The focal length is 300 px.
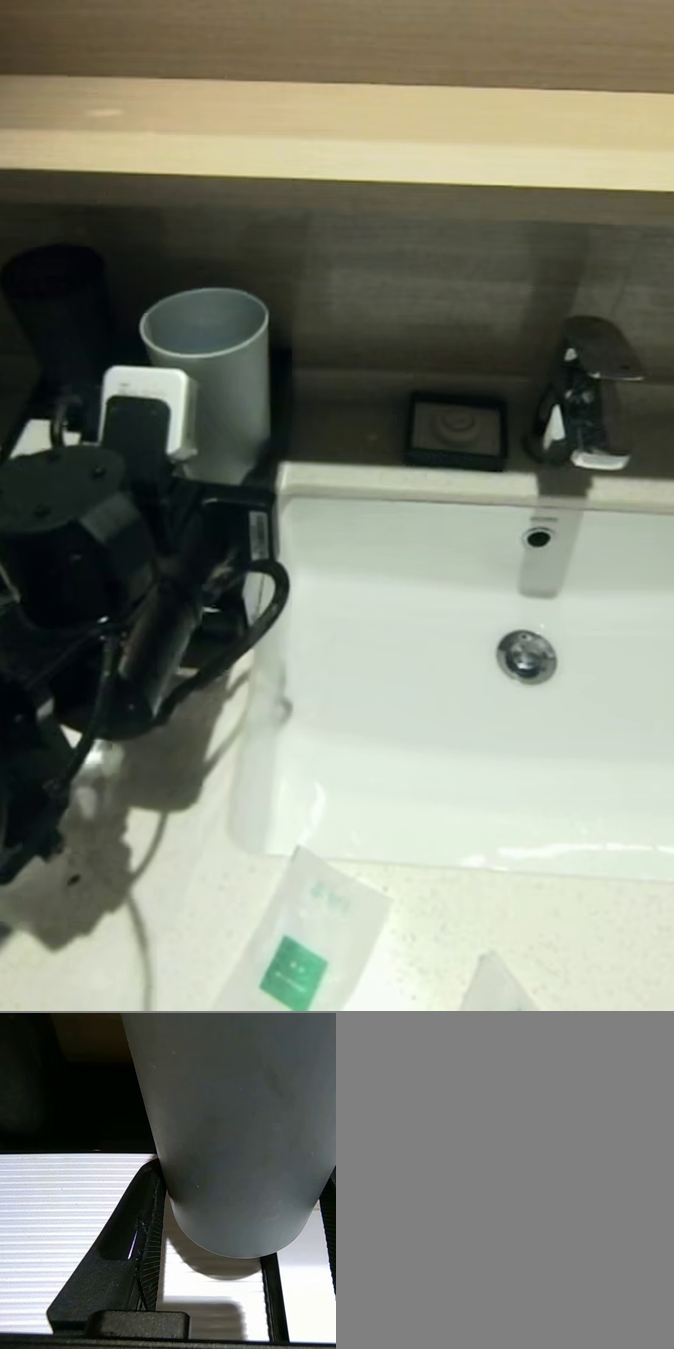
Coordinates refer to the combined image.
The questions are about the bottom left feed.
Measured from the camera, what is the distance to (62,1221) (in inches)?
7.37

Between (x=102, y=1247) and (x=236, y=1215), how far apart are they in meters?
0.041

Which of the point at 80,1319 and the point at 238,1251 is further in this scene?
the point at 238,1251

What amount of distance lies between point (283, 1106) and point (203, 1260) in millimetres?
116

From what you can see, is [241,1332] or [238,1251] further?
[241,1332]

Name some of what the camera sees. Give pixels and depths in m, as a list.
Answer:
- grey cup (254, 1129): 0.068 m

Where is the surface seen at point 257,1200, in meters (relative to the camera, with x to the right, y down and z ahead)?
(0.026, 0.006, 0.087)

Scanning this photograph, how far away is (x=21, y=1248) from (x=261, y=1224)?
5.51 inches

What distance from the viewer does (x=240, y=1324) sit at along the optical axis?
140mm

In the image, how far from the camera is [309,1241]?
311 millimetres

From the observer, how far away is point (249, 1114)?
2.55 inches

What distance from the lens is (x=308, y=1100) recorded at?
60mm

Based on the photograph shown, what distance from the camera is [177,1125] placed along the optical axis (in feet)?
0.254

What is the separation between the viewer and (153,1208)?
0.102 m

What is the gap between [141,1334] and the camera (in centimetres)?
6.1

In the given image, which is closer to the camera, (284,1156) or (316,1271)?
(284,1156)

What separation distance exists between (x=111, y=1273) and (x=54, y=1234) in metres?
0.115

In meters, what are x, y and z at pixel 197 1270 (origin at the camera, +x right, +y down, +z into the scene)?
(0.016, 0.047, 0.159)
